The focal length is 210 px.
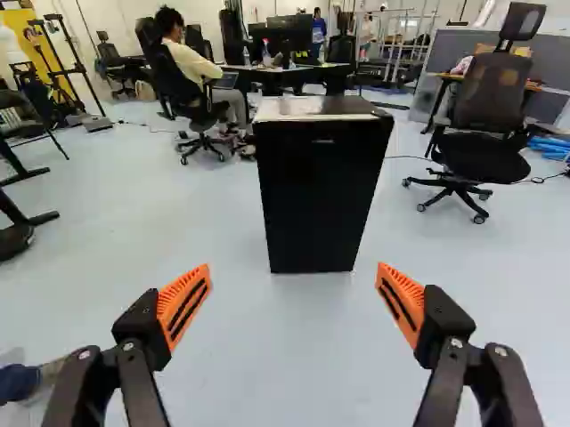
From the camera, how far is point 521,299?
1.066 m

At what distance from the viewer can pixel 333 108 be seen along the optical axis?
2.646 ft

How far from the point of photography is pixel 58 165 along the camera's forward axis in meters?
2.385

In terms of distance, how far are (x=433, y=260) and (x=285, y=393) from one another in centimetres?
106.5

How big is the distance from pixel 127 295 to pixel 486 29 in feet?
14.141

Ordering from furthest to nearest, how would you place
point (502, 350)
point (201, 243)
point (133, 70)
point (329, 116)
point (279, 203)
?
point (133, 70) → point (201, 243) → point (279, 203) → point (329, 116) → point (502, 350)

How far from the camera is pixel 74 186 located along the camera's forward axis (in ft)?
6.539

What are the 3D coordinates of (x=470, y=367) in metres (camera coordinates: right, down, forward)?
(0.086, 0.071, 0.101)

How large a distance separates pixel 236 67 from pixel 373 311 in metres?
2.579

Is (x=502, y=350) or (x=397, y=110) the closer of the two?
(x=502, y=350)

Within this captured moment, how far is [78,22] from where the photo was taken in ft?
13.234

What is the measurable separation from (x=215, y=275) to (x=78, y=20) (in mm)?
6529

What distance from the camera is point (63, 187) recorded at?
6.503ft

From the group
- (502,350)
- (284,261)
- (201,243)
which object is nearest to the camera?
(502,350)

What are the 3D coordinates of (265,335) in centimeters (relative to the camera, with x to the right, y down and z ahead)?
(-12.3, 50.3, 94.0)

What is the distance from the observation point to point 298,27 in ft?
7.362

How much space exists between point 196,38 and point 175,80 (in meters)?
1.613

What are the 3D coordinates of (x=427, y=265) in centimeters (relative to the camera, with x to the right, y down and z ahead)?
(77.2, 25.1, 122.8)

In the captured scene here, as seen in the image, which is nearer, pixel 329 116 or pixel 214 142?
pixel 329 116

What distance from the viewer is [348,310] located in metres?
1.026

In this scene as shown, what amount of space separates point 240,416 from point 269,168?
88.5 cm

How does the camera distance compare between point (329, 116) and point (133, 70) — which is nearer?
point (329, 116)

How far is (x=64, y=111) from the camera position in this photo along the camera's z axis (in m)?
3.644
